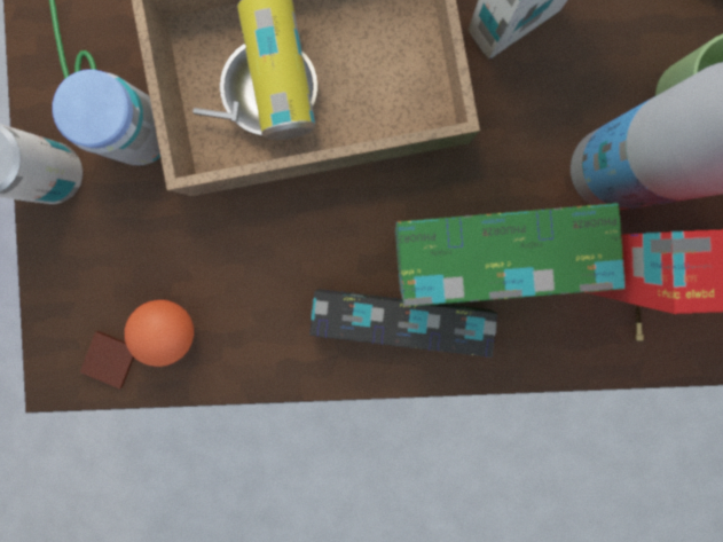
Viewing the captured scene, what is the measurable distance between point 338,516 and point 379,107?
4.035 ft

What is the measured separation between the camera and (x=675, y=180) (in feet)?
1.47

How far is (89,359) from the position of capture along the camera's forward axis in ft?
2.23

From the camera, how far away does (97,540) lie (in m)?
1.63

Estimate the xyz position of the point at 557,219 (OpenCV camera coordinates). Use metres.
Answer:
(0.143, -0.038, 0.457)

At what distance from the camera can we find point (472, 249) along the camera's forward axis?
46.0 cm

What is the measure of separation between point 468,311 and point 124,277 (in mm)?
366

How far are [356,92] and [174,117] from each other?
0.19 m

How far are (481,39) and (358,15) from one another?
5.20 inches

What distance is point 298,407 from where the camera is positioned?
62.76 inches

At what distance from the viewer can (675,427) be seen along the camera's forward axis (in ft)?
5.10

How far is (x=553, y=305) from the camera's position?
66.2 centimetres

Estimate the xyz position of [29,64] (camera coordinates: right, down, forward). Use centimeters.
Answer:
(-35.7, -22.2, 67.7)

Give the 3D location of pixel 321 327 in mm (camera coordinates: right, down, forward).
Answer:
(-40, 56, 634)

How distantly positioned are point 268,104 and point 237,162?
3.90 inches

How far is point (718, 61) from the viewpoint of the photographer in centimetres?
62.9

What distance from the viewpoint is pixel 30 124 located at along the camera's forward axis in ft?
2.23
